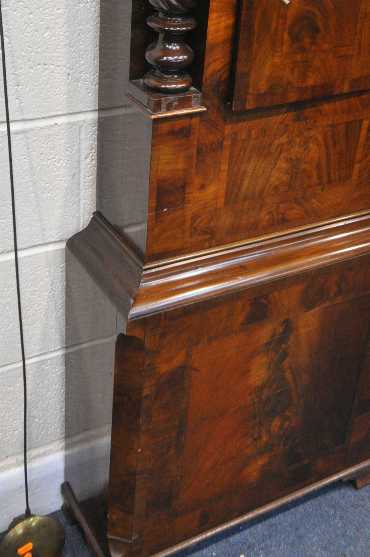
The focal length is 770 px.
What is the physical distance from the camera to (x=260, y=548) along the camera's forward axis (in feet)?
5.23

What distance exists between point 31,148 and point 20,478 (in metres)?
0.69

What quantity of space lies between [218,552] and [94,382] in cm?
47

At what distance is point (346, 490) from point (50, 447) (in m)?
0.66

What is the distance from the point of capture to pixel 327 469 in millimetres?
1669

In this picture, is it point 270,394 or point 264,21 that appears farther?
point 270,394

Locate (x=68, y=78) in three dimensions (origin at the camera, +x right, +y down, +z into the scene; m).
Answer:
(-0.18, -0.31, 1.18)

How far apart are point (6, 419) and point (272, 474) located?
53cm

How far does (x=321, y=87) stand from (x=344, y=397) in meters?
0.68

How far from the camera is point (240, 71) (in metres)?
1.07

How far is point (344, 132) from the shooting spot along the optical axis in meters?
1.27

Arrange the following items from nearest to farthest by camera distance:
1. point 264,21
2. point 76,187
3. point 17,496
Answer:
point 264,21
point 76,187
point 17,496

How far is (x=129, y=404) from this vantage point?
1.26 m

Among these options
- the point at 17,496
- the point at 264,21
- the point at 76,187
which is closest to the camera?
the point at 264,21

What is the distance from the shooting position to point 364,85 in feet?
4.04

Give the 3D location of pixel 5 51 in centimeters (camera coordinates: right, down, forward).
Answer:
(-27, -34, 111)

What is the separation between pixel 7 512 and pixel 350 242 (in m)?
0.86

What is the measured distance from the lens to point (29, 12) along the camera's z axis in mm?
1099

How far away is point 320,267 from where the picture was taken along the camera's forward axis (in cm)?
132

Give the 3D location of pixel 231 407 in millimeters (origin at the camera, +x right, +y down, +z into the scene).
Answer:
(84, 229, 1393)

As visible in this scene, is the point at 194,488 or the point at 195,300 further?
the point at 194,488

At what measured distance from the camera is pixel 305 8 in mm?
1086

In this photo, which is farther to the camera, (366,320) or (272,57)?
(366,320)
